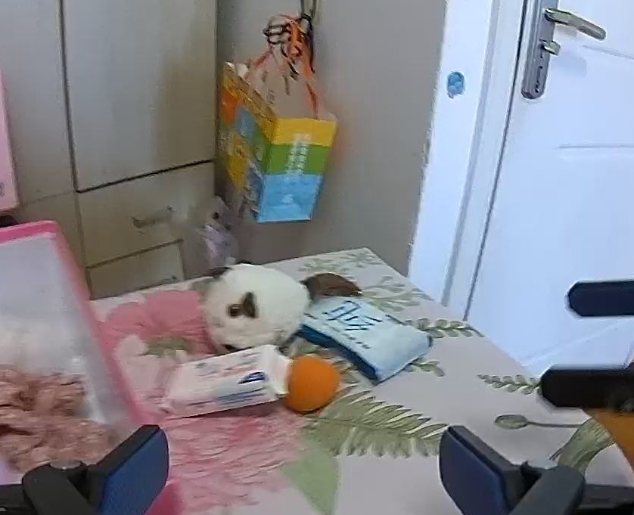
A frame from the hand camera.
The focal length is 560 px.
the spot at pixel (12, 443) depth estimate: 0.298 m
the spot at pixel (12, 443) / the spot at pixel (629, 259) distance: 1.305 m
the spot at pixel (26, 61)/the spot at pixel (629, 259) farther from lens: the spot at pixel (629, 259)
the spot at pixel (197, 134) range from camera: 1.260 m
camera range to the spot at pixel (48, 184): 1.064 m
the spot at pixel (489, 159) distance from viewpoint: 0.820 m
